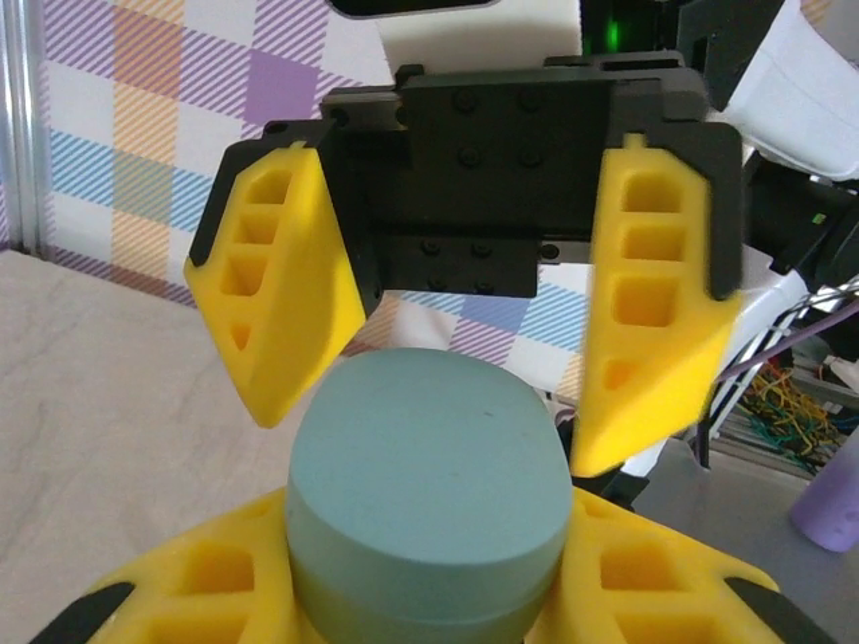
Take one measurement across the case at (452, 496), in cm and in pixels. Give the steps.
Physical size ≈ 3.6 cm
Opposite edges: (286, 496), (572, 496)
Size in the image = 572 - 286 = 286 px
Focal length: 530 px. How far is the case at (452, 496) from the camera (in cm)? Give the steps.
Depth = focal length * physical size / size in the image = 530 * 3.6 / 286 = 6.7 cm
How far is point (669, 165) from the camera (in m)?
0.104
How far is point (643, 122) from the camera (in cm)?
11.0
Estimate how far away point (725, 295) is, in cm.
8.9
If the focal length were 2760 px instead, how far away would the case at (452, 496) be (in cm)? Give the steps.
Depth = focal length * physical size / size in the image = 2760 * 3.6 / 286 = 34.7 cm
